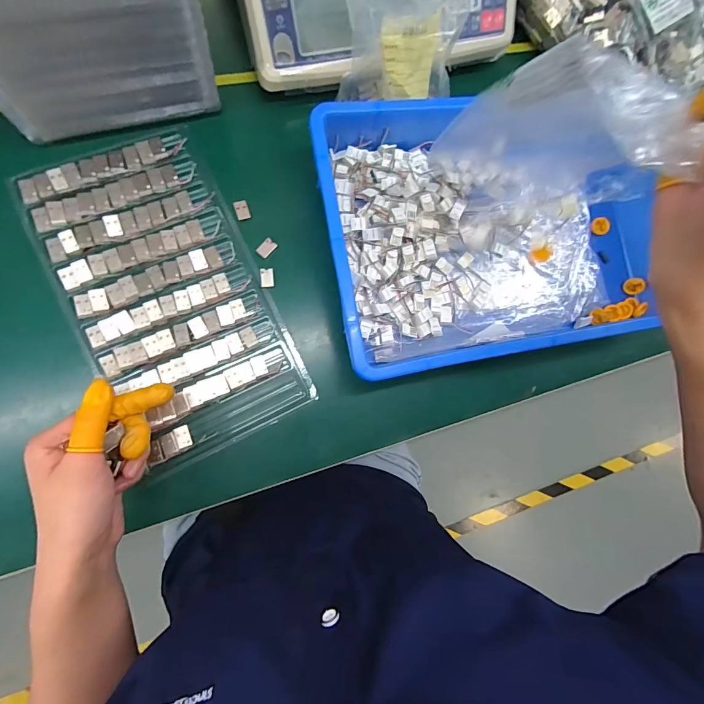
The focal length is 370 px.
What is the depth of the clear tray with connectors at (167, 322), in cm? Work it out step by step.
Edge pixels: (86, 154), (229, 445)
True size ≈ 29.5 cm
Size in the image = √((229 − 86)² + (445 − 154)²) = 324 px
Distance = focal length × true size / size in the image = 370 × 29.5 / 324 = 33.7 cm
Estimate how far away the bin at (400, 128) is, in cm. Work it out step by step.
Edge pixels: (328, 240), (650, 240)
True size ≈ 31.4 cm
Size in the image = 650 − 328 = 322 px
Distance = focal length × true size / size in the image = 370 × 31.4 / 322 = 36.1 cm
